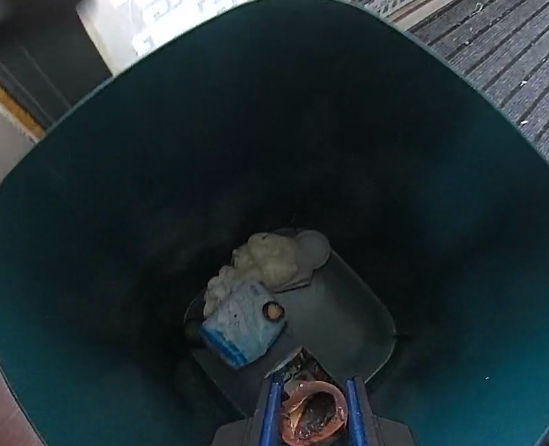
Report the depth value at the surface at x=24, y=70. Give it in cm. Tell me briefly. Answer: 19.4 cm from the camera.
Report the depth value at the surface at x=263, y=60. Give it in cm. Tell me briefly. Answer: 20.9 cm from the camera.
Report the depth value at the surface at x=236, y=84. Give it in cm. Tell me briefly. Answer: 21.7 cm from the camera.
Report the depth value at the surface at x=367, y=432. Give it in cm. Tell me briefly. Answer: 8.6 cm from the camera.
